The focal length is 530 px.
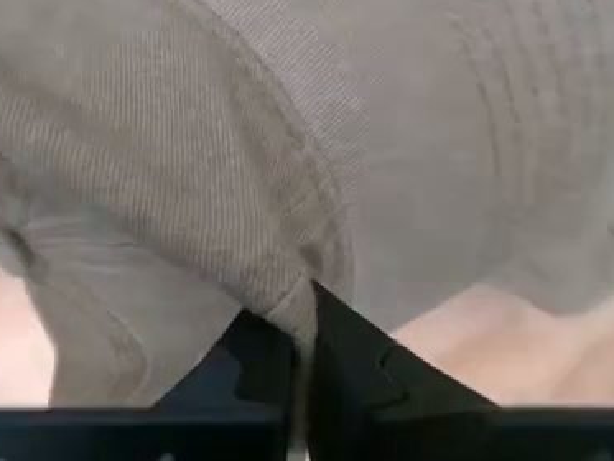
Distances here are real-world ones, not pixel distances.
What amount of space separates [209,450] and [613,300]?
343 millimetres

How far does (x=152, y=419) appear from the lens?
0.034m

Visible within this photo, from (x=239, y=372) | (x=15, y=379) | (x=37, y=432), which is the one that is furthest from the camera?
(x=15, y=379)

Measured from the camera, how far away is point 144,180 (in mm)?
85

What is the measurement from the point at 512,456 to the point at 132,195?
0.066 metres

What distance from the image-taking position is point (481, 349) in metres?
0.318

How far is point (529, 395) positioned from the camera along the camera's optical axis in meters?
0.332

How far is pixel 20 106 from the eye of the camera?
8.7 cm

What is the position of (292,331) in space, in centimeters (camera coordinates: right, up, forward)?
(-0.3, -1.6, 8.3)

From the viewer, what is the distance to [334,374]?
0.235 ft

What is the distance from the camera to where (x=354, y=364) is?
7.1 cm

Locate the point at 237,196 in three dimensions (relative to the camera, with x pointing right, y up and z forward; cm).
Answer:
(-1.2, 0.6, 8.9)

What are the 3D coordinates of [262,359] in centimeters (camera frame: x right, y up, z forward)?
(-0.6, -1.7, 7.1)

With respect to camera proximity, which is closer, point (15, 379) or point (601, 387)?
point (15, 379)

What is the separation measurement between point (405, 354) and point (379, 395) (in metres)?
0.012

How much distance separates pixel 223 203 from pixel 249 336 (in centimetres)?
2.3

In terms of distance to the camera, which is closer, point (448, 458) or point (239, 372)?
point (448, 458)

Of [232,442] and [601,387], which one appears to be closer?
[232,442]

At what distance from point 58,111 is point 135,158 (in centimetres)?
1.7

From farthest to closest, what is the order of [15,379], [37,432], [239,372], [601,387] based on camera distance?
[601,387], [15,379], [239,372], [37,432]

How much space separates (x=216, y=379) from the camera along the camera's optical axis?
66mm

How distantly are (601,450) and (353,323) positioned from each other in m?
0.048

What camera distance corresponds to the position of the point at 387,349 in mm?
75
